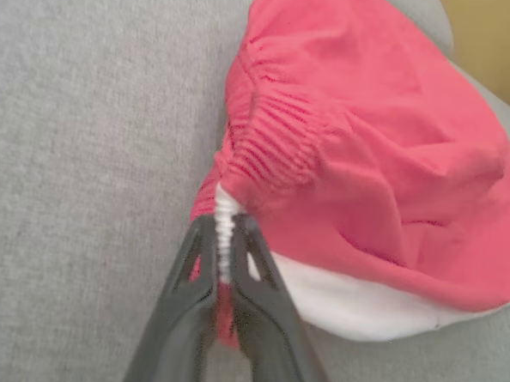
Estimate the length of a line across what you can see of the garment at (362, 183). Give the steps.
Real size ~ 16.6 cm
Opposite edges: (239, 50), (481, 313)
Size in pixels = sqrt((481 - 239)**2 + (313 - 50)**2) = 357 px
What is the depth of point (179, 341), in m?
0.07
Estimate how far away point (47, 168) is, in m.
0.14
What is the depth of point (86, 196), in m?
0.14
